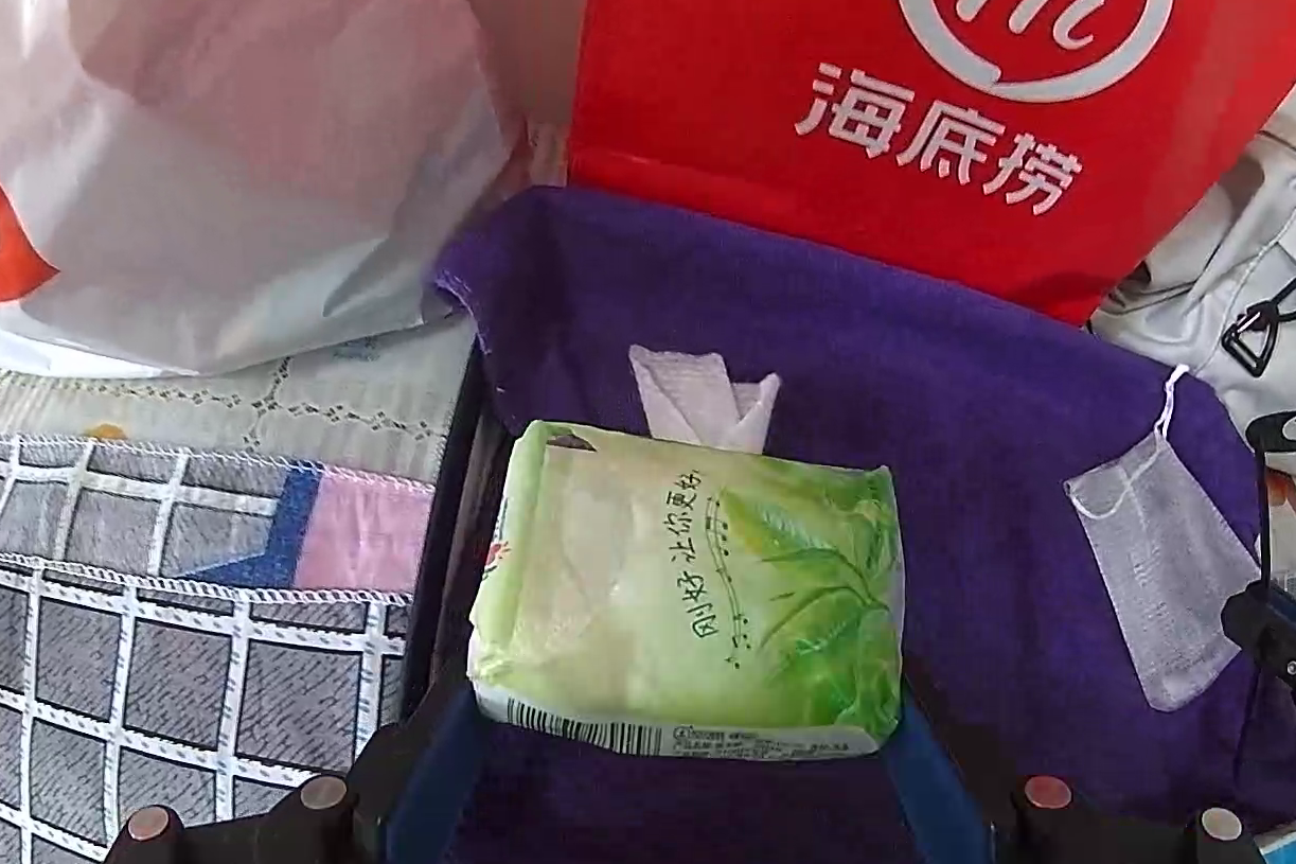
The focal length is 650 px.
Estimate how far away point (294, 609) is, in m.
0.16
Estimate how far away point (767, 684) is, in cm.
9.7
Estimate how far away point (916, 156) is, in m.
0.18
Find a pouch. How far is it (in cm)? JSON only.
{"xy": [1156, 564], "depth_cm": 22.3}
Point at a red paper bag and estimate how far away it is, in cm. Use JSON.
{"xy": [960, 13], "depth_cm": 12.7}
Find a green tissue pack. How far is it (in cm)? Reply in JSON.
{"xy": [695, 591], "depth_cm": 10.1}
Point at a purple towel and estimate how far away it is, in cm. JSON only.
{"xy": [907, 352], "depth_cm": 22.7}
